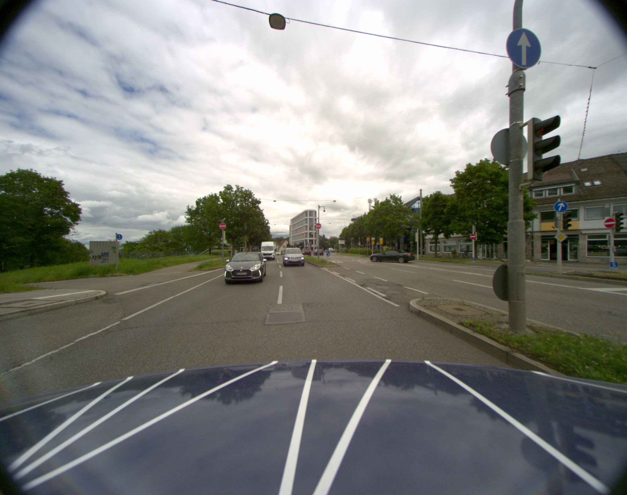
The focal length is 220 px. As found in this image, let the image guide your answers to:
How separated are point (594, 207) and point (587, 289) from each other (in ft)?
76.3

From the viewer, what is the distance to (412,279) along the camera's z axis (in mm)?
12282

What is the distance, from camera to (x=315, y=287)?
9.32 metres

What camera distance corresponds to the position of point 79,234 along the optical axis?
104ft

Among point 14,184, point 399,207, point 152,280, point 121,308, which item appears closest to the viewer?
point 121,308

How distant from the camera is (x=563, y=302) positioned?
700 cm

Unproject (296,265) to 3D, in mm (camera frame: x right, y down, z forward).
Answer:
(-1690, 1499, 20523)

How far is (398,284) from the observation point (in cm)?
1072

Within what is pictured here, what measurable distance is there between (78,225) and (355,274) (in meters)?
39.6

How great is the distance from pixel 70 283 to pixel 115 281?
232cm

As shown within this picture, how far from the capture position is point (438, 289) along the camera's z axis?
914cm

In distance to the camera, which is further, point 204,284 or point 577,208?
point 577,208

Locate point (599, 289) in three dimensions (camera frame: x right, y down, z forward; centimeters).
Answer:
(1228, 171, 951)

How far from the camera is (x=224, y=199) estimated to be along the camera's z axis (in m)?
23.5

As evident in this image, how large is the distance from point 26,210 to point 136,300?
35540 millimetres

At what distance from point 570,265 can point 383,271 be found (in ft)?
80.4

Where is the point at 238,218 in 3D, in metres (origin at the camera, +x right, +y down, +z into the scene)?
(-9.82, -4.05, 28.37)

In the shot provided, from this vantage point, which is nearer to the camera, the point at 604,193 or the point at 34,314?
the point at 34,314

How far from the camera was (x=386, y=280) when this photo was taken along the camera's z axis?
12042mm

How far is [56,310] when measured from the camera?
19.3 ft

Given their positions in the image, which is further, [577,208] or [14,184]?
[14,184]

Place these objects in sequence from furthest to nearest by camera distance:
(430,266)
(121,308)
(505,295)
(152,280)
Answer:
(430,266) → (152,280) → (121,308) → (505,295)

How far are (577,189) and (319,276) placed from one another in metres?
31.4
